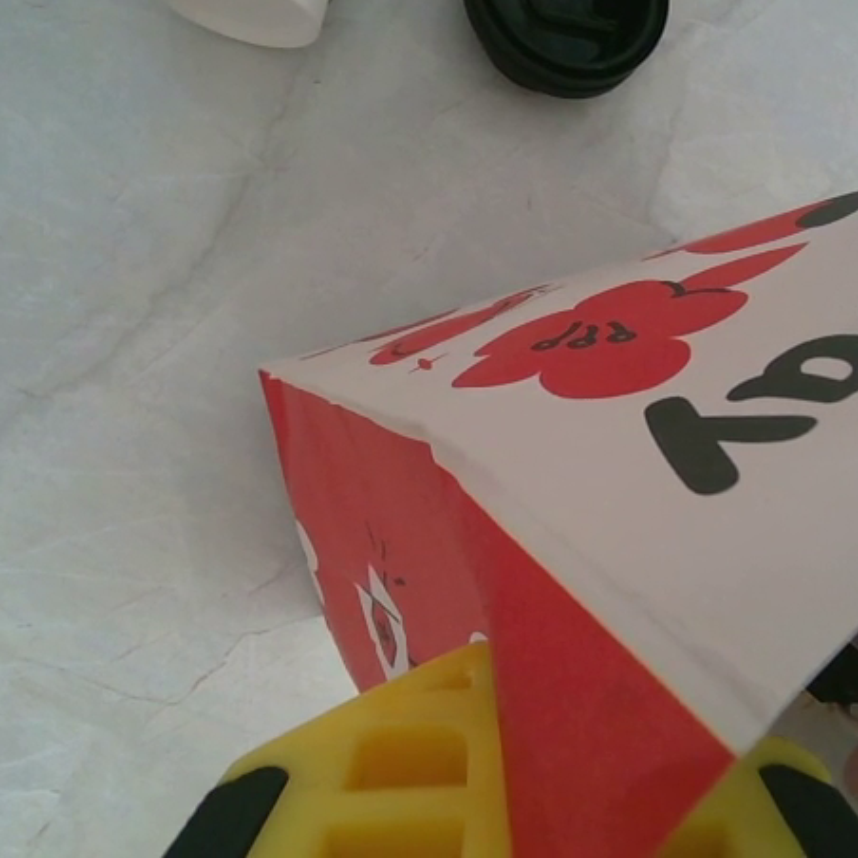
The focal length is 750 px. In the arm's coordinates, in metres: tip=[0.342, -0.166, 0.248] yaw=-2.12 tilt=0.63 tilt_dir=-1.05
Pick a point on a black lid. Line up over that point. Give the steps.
Black lid: at (568, 18)
Going straight down, the gripper lands at: (340, 536)
Offset right in the picture ≈ 0.093 m
Offset up in the picture ≈ 0.227 m
Picture right, in the arm's axes = (cos(yaw), sin(yaw)) = (cos(-2.12), sin(-2.12)) = (-0.522, -0.853)
Picture up, in the arm's axes = (-sin(yaw), cos(yaw)) = (0.853, -0.522)
Move = offset right * picture right + offset up * picture up = 0.093 * (-0.522, -0.853) + 0.227 * (0.853, -0.522) = (0.145, -0.198) m
Target = tip + move = (0.342, -0.166) + (0.145, -0.198) = (0.487, -0.364) m
Distance to move = sqrt(0.145^2 + (-0.198)^2) = 0.245 m
Lined up already (within 0.02 m)? 0.245 >= 0.02, so no
